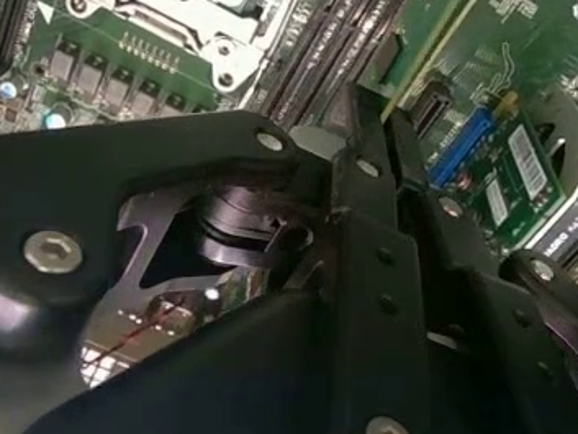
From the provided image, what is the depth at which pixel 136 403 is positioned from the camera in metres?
0.07

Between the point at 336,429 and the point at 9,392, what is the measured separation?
3.5cm

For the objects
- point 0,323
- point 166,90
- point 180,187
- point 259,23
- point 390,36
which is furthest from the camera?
point 166,90

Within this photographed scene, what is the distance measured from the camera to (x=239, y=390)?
0.241 feet

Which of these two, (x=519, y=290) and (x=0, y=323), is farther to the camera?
(x=519, y=290)

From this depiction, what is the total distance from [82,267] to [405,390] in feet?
0.13

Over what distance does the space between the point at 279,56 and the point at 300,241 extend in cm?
12.0

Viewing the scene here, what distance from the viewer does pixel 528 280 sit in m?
0.12

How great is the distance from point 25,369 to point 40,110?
195 millimetres

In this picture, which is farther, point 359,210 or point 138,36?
point 138,36

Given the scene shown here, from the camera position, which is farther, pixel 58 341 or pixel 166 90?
pixel 166 90

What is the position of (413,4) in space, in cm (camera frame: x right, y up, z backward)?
(3.3, 5.6, -16.5)

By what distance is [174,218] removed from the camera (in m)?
0.11

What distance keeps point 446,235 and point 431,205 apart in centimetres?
1.0

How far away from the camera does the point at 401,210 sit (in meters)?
0.13

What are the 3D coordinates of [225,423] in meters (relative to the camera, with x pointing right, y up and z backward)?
(-0.006, -0.021, -0.069)

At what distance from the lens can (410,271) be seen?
0.09 m

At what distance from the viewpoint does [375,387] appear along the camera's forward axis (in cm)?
7.2

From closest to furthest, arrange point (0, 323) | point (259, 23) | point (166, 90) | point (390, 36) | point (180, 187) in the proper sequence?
point (0, 323)
point (180, 187)
point (390, 36)
point (259, 23)
point (166, 90)

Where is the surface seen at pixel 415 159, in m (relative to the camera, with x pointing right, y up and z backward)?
(0.028, 0.013, -0.142)

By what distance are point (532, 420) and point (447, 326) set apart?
0.03 metres

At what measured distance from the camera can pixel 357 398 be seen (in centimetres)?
6.9

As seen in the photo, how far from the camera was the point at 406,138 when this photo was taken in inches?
5.87
